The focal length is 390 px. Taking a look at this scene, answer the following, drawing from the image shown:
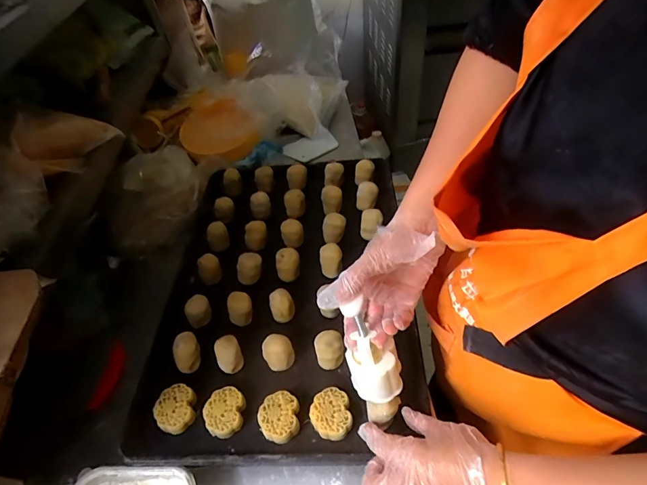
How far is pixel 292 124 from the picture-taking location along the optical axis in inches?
41.38

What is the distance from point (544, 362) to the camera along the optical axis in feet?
1.038

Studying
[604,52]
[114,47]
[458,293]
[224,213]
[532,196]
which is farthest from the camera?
[114,47]

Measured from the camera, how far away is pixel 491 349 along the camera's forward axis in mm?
411

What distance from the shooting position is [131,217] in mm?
802

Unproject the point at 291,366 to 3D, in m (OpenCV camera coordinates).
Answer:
(-0.047, 0.185, 0.573)

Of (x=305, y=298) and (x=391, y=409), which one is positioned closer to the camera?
(x=391, y=409)

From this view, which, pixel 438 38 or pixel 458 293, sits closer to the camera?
pixel 458 293

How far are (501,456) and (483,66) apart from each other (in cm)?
38.8

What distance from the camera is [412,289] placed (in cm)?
44.7

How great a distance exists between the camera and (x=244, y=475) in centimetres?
52.7

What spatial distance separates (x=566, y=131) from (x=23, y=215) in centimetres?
61.5

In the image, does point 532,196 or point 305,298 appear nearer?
point 532,196

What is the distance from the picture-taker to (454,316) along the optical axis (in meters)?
0.458

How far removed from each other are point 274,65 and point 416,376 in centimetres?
103.2

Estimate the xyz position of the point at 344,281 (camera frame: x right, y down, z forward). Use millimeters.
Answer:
(21, 39, 389)

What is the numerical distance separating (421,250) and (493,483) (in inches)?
8.96

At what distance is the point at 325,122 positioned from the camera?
1069mm

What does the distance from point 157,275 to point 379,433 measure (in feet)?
2.011

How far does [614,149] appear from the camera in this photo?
215 millimetres

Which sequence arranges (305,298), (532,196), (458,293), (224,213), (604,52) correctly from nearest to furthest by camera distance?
1. (604,52)
2. (532,196)
3. (458,293)
4. (305,298)
5. (224,213)

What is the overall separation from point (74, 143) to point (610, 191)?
2.554 ft

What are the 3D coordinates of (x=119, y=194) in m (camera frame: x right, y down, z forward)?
(-0.429, -0.102, 0.814)
